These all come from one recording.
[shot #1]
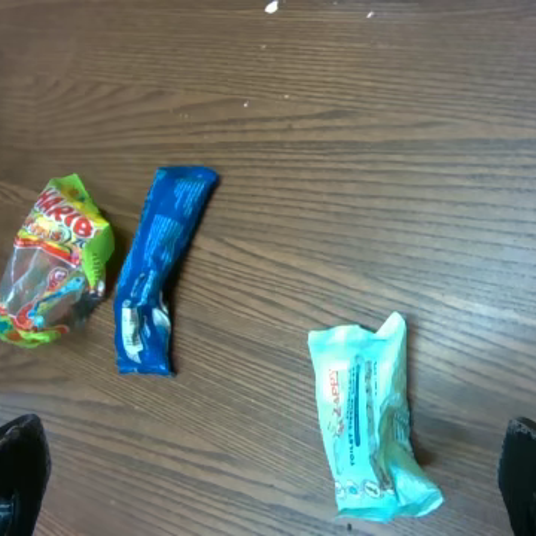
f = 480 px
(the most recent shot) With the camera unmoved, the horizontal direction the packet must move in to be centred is right.
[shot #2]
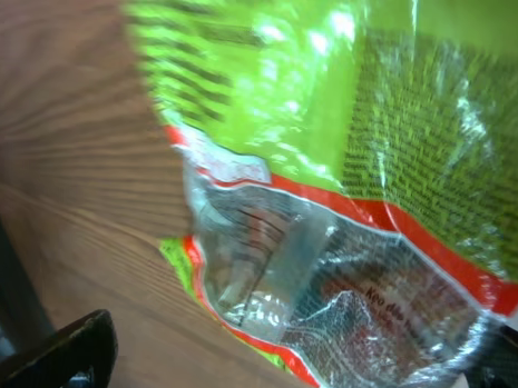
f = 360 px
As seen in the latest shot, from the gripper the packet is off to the right.
